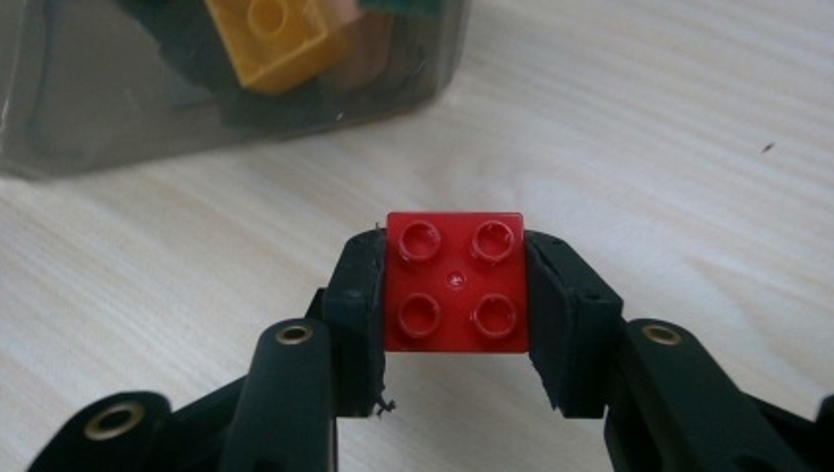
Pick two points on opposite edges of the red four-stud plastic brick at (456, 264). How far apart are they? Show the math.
True span: about 3.1 cm
Edges: (456, 213), (456, 351)
Span in pixels = 351 - 213 = 138 px
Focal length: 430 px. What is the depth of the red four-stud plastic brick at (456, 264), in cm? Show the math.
Distance = focal length * true span / span in pixels = 430 * 3.1 / 138 = 9.7 cm
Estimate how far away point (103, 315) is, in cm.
15.6
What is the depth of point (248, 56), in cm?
14.2
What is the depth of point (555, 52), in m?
0.182
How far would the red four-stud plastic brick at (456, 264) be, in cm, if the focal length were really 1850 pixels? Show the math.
Distance = focal length * true span / span in pixels = 1850 * 3.1 / 138 = 41.6 cm
